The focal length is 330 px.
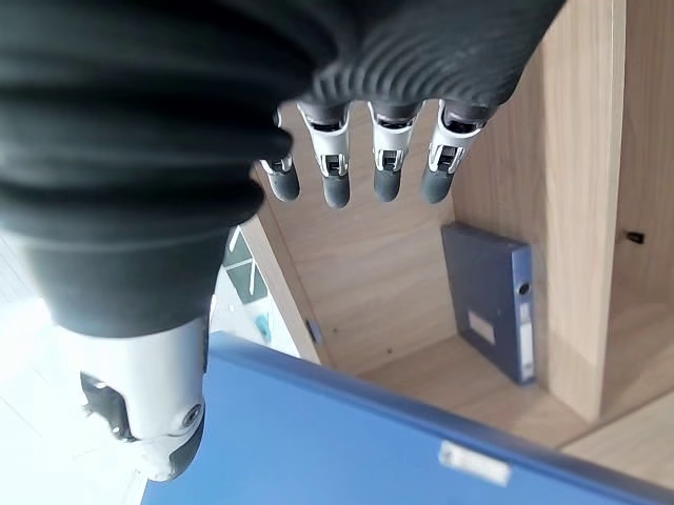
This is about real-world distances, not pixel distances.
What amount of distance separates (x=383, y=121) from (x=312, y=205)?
1.623ft

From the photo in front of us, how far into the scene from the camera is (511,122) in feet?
1.497

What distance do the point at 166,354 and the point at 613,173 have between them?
0.475 meters

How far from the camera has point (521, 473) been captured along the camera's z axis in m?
0.167

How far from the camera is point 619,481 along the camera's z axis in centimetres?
16.8

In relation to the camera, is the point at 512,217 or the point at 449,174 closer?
the point at 449,174

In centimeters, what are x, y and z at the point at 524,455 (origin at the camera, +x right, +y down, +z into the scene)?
(10.6, 9.6, 17.2)

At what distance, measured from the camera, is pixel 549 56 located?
37.3 cm

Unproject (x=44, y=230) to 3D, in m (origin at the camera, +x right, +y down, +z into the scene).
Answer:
(-0.038, -0.005, 0.046)

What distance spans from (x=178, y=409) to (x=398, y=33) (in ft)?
0.312

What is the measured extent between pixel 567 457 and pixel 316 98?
22.0 cm

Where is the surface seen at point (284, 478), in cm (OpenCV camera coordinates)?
(-1.9, 11.5, 18.3)

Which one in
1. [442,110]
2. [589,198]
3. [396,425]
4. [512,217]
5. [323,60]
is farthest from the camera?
[512,217]

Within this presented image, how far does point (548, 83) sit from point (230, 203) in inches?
18.84

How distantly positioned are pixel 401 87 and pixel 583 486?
0.673 feet

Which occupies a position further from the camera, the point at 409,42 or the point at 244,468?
the point at 244,468

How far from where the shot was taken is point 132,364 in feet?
0.210

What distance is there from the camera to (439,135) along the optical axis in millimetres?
165

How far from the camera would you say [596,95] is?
13.39 inches

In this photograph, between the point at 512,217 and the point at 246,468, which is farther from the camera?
the point at 512,217

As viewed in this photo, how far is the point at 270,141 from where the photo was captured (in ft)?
0.208

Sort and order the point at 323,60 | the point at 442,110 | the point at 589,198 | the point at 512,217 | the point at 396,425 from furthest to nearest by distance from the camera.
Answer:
the point at 512,217 → the point at 589,198 → the point at 396,425 → the point at 442,110 → the point at 323,60

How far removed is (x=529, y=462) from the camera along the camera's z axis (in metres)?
0.169
